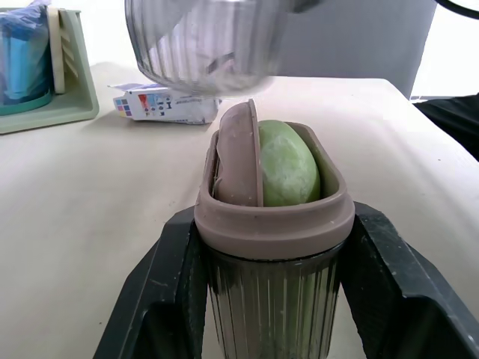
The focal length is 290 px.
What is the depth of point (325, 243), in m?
0.065
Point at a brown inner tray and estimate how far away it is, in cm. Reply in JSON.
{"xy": [236, 156], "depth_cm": 7.4}
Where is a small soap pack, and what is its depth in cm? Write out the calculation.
Pixel: (166, 102)
Edges: (113, 100), (219, 107)
Apparent size = √((219 - 113)² + (107 - 100)²) = 106 px
Actual size ≈ 13.5 cm
Distance from the camera = focal length × actual size / apparent size = 290 × 13.5 / 106 = 36.9 cm
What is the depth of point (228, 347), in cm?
8.9
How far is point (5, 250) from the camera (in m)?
0.204
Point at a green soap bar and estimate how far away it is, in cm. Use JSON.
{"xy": [287, 164], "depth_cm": 7.2}
